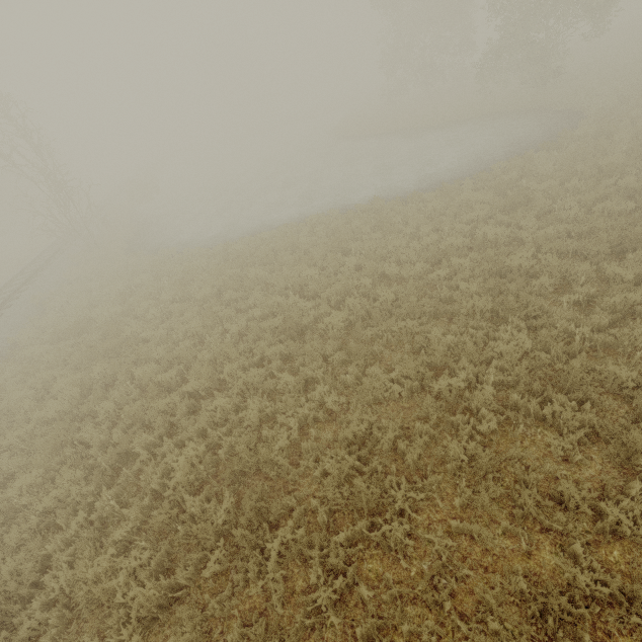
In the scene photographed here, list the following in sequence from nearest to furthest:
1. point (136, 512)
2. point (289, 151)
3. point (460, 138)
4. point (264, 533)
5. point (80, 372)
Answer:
point (264, 533) → point (136, 512) → point (80, 372) → point (460, 138) → point (289, 151)

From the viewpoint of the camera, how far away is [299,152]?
33186mm

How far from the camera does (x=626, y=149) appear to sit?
36.4ft

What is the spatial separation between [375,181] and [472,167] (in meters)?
5.04

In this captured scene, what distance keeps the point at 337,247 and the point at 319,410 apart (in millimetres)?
7056

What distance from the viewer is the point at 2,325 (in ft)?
47.0

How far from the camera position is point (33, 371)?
10.3 m

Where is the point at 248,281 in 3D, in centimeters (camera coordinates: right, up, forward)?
(-250, 137, 1117)

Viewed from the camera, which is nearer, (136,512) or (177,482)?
(136,512)

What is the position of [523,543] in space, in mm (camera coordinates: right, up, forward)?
(2427, -2675, 3888)

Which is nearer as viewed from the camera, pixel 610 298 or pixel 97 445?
pixel 610 298

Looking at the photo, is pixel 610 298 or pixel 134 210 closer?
pixel 610 298

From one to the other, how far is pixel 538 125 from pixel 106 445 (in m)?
24.3

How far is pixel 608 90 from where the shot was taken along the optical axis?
740 inches

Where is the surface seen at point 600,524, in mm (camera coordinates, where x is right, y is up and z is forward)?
(3378, -2453, 3905)

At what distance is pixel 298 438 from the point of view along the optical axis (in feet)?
20.2

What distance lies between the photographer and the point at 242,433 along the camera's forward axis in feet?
21.8

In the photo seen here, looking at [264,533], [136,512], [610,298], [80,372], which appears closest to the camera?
[264,533]

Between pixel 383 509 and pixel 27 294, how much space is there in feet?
67.6

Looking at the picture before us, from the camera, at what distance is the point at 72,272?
18.0m

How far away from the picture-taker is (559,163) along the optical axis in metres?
12.3
